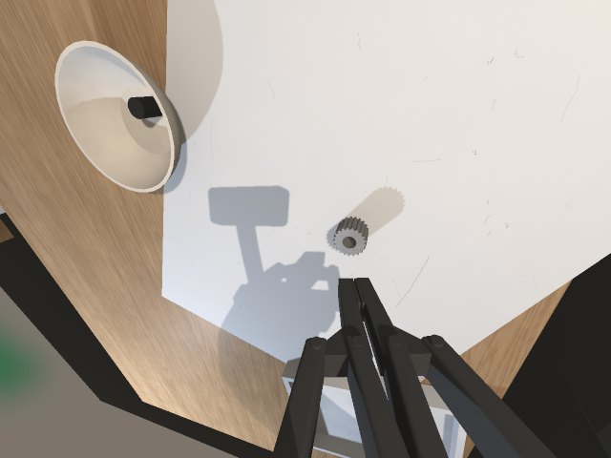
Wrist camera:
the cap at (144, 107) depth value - 7.5 inches.
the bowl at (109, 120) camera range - 8.9 inches.
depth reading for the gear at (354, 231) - 7.6 inches.
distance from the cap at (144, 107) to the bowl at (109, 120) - 2.5 inches.
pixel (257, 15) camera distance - 6.4 inches.
